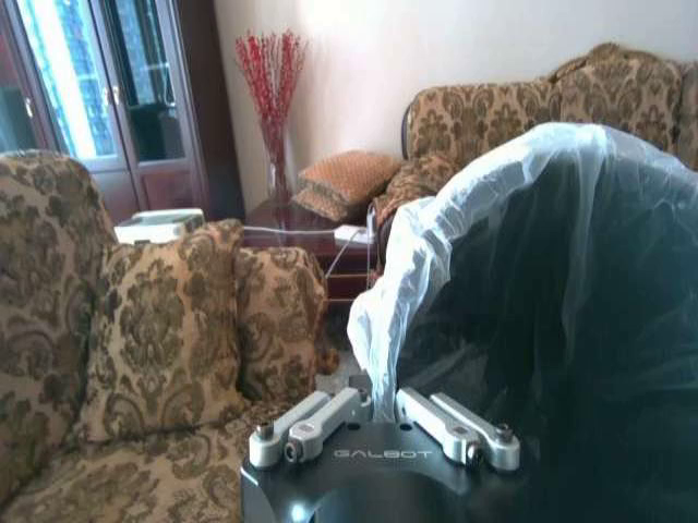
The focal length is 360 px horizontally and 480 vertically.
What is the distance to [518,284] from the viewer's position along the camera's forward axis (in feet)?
0.730

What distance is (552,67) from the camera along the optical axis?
1909 mm

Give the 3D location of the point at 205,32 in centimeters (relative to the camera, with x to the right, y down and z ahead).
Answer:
(-84.3, -98.5, 201.2)

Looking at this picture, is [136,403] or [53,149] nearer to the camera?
[136,403]

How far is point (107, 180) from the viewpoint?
209.9 cm

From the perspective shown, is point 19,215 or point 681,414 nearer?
point 681,414

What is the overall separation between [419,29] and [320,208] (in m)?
0.945

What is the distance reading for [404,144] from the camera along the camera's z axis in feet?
6.572

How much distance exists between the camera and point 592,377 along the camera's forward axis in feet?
0.742

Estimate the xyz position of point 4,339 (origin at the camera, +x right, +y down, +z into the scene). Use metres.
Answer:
(-0.782, 0.131, 0.790)

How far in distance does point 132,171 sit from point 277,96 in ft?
2.983

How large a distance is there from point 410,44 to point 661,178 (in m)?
2.034

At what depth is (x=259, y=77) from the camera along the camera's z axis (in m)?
1.982

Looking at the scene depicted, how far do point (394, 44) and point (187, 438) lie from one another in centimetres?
183.5

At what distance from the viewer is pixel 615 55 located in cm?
174.3

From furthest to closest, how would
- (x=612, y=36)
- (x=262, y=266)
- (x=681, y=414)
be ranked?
(x=612, y=36)
(x=262, y=266)
(x=681, y=414)

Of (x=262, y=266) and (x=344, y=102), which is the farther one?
(x=344, y=102)

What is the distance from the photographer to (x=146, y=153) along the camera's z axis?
2032 mm

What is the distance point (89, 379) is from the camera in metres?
0.890

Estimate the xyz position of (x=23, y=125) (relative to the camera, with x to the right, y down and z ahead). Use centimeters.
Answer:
(-195.6, -60.4, 209.1)

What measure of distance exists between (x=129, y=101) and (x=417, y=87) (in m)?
1.617

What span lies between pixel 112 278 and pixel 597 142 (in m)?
1.104

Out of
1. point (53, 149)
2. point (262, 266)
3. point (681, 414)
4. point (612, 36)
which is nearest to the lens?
point (681, 414)
